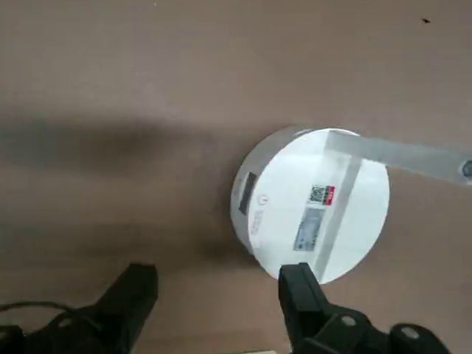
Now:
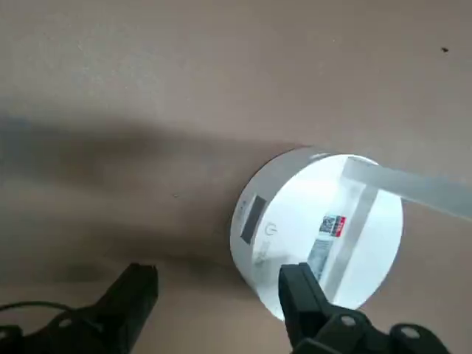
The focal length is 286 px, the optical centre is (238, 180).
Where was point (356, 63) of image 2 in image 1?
[338, 41]
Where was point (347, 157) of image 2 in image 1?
[329, 131]
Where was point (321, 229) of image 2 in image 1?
[311, 199]
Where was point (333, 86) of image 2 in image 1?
[317, 66]
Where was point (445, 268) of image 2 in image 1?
[442, 233]
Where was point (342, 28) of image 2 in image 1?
[321, 9]
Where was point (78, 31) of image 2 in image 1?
[79, 36]
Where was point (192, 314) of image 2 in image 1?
[201, 282]
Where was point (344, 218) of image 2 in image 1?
[333, 188]
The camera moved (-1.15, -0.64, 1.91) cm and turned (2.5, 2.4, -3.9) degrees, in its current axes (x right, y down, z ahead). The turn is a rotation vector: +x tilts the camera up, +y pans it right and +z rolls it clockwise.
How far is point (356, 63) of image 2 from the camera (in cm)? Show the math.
Same point in image 1: (338, 41)
Lens distortion: small
Corrected for the turn = (338, 41) rotated by (-2.5, -2.4, 3.9) degrees = (331, 64)
Parallax in x = 331 − 356 = -25 px
Pixels from centre = 331 − 238 = 93 px
Depth = (focal length × move right − pixels from centre × move ahead) ÷ parallax = (286 × (-1.15) − 93 × 1.91) ÷ (-25) = (-328.9 − 177.63) ÷ (-25) = -506.53 ÷ (-25) = 20.3 cm
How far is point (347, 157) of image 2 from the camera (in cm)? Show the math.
Same point in image 1: (329, 131)
Lens distortion: small
Corrected for the turn = (329, 131) rotated by (-2.5, -2.4, 3.9) degrees = (318, 150)
Parallax in x = 318 − 347 = -29 px
Pixels from centre = 318 − 238 = 80 px
Depth = (focal length × move right − pixels from centre × move ahead) ÷ parallax = (286 × (-1.15) − 80 × 1.91) ÷ (-29) = (-328.9 − 152.8) ÷ (-29) = -481.7 ÷ (-29) = 16.6 cm
